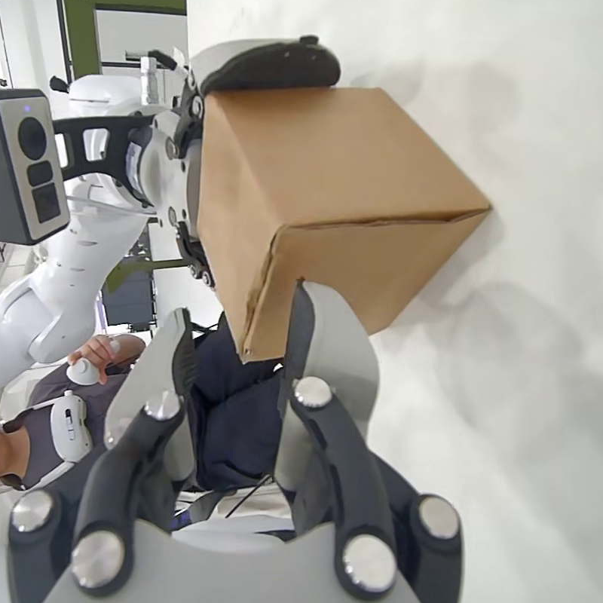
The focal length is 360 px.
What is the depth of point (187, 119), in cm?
16.8
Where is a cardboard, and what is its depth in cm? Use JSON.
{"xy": [329, 187], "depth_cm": 11.3}
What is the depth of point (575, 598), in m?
0.10
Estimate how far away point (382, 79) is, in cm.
15.3
